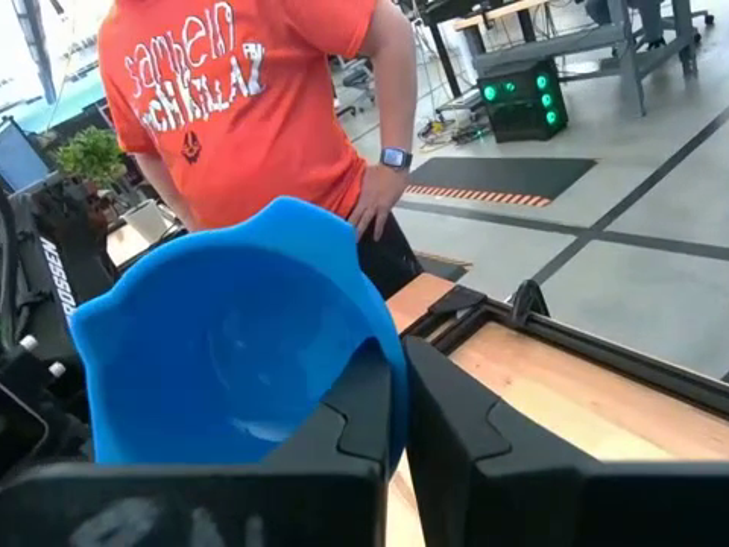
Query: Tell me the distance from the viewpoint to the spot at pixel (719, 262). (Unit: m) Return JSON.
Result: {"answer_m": 1.573}
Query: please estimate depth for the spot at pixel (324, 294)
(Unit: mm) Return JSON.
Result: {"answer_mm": 118}
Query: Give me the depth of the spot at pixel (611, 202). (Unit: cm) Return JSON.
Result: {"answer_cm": 211.8}
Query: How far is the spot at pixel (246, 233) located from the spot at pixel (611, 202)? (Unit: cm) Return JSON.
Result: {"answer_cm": 231.0}
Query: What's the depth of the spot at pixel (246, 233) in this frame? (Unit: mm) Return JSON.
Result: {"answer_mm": 100}
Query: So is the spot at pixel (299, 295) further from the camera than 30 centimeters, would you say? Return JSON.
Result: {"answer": false}
